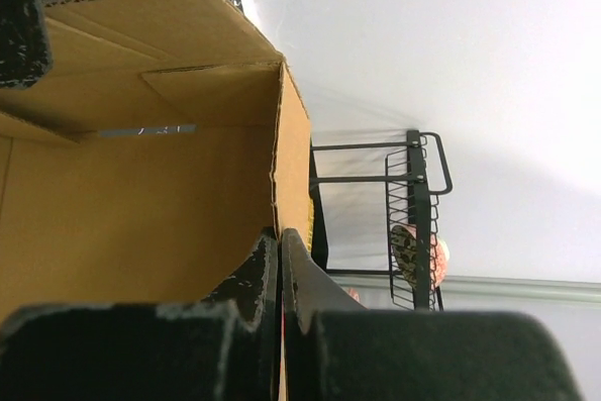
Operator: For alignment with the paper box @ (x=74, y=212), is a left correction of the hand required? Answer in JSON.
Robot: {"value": true}
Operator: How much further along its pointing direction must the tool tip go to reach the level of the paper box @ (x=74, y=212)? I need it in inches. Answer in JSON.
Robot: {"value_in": 1.6}
